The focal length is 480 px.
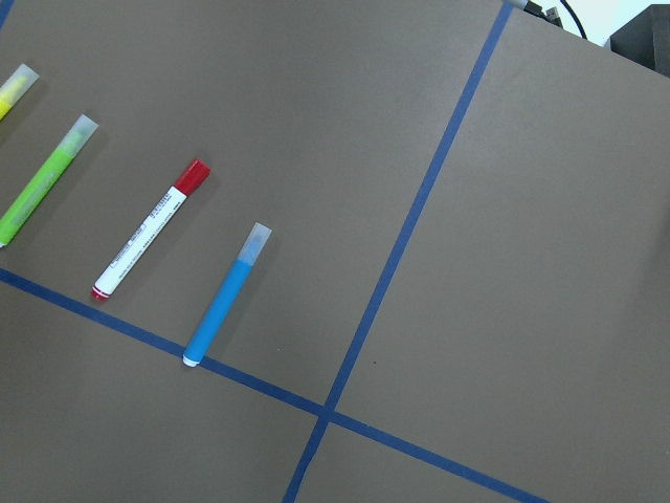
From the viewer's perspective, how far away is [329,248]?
0.424m

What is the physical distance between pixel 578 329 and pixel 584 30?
1.091 feet

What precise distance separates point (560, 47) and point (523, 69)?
4.0 cm

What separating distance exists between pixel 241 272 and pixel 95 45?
0.775 feet

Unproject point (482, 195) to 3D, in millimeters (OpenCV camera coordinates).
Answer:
(131, -49, 432)

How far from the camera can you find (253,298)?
420mm

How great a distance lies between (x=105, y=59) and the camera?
42.0cm

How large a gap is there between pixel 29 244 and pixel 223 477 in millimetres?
259

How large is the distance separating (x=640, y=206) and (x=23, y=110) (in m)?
0.553

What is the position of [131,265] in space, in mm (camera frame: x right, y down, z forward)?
(-172, 13, 408)

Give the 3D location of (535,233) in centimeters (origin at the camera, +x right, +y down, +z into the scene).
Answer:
(18.0, -1.5, 43.3)

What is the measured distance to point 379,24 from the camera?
0.432 meters

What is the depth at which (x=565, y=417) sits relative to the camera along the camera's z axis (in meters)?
0.430

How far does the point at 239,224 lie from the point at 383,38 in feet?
0.690

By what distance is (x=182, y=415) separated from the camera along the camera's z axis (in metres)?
0.414

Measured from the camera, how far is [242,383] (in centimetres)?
41.8

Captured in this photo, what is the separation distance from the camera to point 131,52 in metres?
0.421

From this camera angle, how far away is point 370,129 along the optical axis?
16.89 inches
